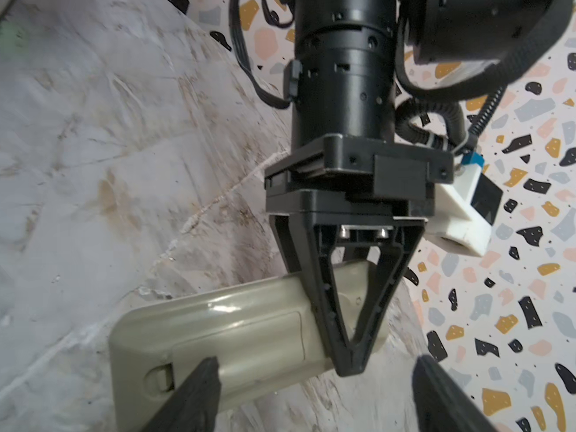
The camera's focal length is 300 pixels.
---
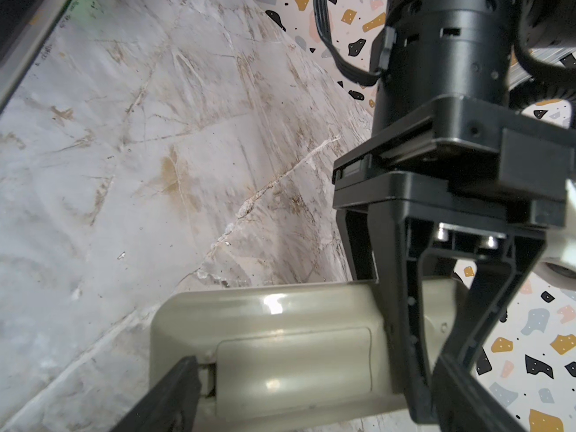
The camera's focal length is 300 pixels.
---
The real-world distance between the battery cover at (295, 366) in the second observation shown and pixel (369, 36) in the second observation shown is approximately 66.0 cm.
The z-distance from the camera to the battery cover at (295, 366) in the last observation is 10.6 cm.
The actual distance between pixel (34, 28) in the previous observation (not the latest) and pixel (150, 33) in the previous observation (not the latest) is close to 14.5 cm.
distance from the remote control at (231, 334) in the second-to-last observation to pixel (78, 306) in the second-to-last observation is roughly 14.3 cm
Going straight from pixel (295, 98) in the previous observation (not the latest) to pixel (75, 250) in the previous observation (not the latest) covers 19.2 cm.
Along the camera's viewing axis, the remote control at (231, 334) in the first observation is 13.4 cm out.
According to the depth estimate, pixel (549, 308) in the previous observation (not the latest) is 51.0 cm from the camera.
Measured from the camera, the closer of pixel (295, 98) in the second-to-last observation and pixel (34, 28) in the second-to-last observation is pixel (295, 98) in the second-to-last observation.
